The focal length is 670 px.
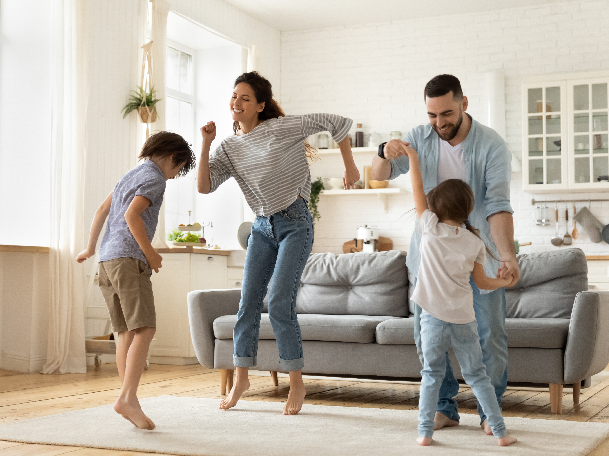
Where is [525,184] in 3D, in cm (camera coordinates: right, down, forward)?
(197, -39, 599)

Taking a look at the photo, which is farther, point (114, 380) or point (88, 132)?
point (88, 132)

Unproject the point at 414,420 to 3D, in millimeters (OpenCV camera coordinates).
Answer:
(415, 726, 2542)

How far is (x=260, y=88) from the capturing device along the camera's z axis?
8.54 ft

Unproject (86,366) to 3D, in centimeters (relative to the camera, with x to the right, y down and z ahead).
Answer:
(-140, 89, 433)

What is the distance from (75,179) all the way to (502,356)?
3051 mm

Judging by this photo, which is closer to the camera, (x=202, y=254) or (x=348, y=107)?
(x=202, y=254)

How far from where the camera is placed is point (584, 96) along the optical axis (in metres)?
5.84

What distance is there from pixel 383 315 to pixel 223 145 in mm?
1423

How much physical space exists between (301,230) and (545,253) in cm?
141

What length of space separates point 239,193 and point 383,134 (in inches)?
62.2

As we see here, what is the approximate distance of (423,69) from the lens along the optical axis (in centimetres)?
663

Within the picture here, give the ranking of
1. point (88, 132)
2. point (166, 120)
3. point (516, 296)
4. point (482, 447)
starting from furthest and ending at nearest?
point (166, 120), point (88, 132), point (516, 296), point (482, 447)

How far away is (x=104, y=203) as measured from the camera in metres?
2.40

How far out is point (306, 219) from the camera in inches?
102

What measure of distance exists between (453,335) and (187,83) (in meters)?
4.89

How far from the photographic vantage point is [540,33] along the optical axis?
6252 mm

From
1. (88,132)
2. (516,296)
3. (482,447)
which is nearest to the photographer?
(482,447)

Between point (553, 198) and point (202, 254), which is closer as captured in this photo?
point (202, 254)

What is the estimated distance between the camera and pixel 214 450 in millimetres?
2042

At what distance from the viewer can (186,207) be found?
6214 mm

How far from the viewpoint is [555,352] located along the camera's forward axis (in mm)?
2825

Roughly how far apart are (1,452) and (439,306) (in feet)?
4.63
